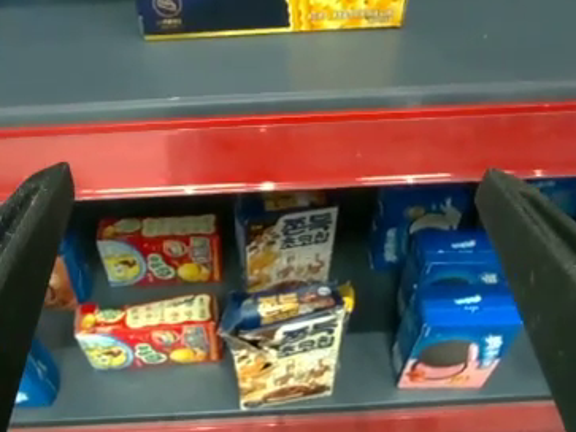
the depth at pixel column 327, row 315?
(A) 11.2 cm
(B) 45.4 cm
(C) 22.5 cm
(B) 45.4 cm
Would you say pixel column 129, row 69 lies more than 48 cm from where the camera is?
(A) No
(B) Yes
(A) No
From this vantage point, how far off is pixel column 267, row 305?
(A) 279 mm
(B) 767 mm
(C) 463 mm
(C) 463 mm
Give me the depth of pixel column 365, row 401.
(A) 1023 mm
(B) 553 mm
(B) 553 mm
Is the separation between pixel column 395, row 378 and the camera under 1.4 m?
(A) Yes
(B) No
(A) Yes
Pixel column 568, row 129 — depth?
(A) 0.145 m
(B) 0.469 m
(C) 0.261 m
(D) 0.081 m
(C) 0.261 m
